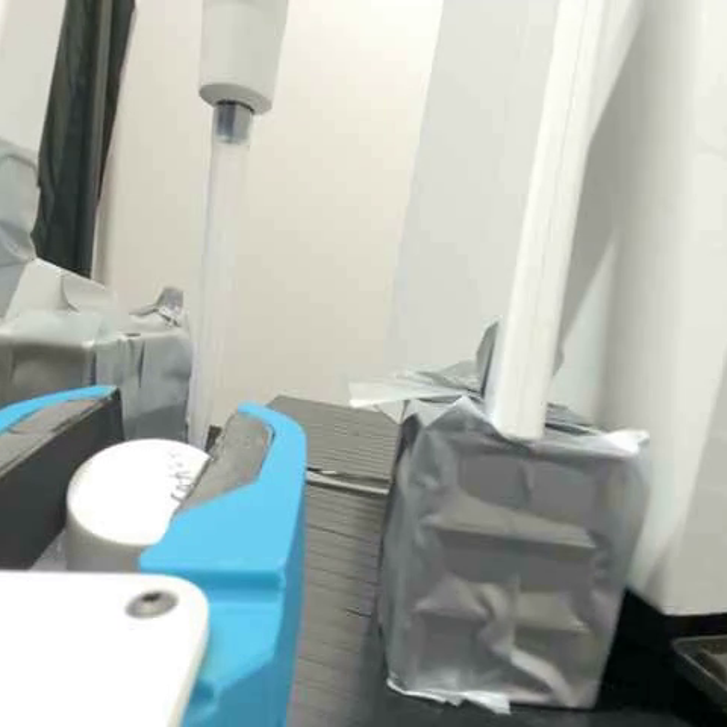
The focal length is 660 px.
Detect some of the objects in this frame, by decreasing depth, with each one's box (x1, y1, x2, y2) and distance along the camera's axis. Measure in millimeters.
clear plastic tube: [188, 103, 251, 448]; 284 mm
gray taped block: [377, 397, 648, 707]; 265 mm

